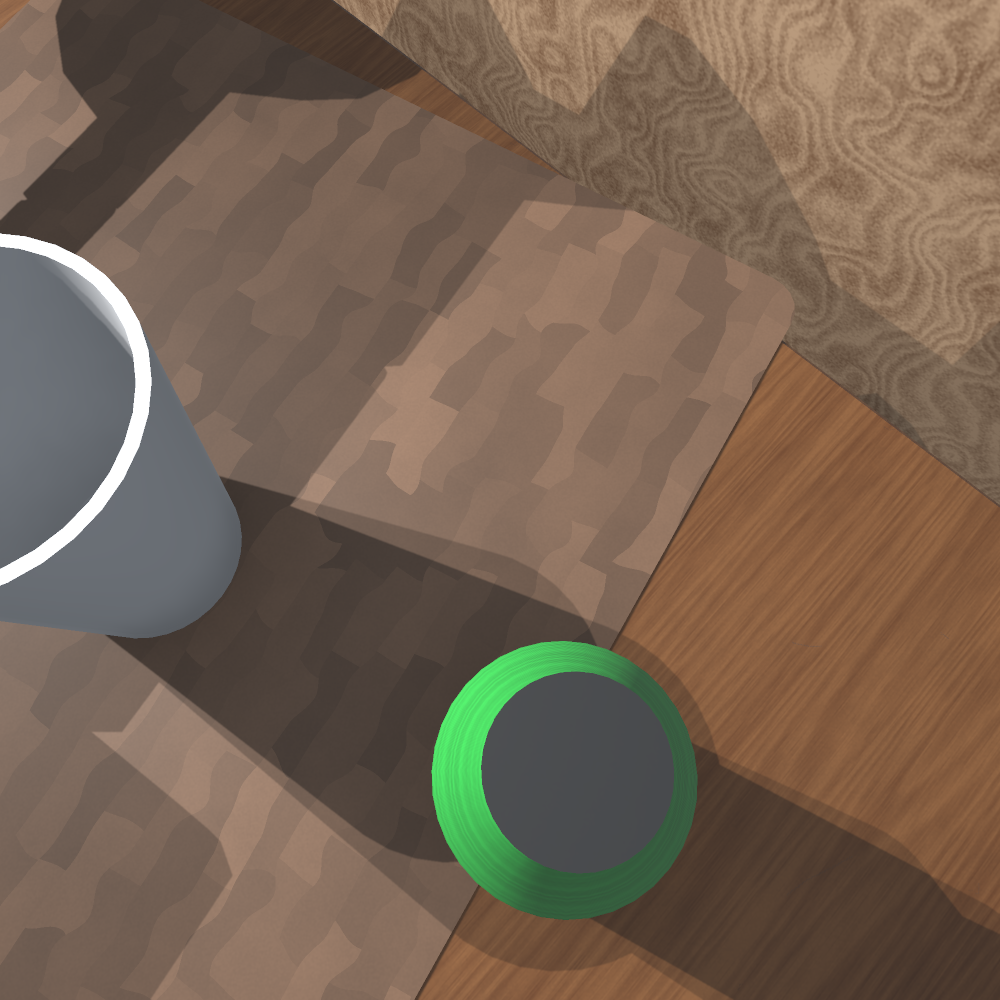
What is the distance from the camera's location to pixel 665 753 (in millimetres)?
136

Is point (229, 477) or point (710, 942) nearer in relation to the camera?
point (710, 942)

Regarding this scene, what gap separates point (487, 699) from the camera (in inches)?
6.31

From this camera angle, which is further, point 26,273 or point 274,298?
point 274,298

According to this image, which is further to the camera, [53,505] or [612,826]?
[53,505]

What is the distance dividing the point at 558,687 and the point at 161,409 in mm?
95

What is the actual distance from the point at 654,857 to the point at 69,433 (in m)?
0.184

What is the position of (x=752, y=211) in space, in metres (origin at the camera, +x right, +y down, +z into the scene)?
(0.184, -0.210, 0.631)

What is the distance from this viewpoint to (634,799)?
133 mm

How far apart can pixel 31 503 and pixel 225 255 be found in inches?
4.09

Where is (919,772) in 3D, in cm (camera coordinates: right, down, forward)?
(11.4, 7.4, 23.6)

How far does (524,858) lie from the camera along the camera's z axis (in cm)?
14.6

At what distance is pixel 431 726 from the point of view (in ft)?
0.786

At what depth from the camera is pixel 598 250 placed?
0.289m

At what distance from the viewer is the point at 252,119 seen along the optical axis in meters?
0.307

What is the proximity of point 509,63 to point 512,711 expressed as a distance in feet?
2.279

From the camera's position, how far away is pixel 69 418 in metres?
0.230
